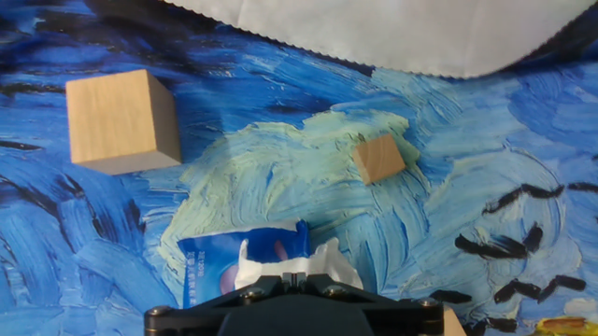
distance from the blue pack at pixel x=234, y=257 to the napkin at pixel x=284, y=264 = 35 mm.
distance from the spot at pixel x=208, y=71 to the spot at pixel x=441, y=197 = 217 mm.
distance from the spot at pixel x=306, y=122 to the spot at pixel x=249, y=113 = 48 mm.
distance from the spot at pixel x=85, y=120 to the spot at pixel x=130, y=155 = 39 mm.
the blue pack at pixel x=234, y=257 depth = 281 mm.
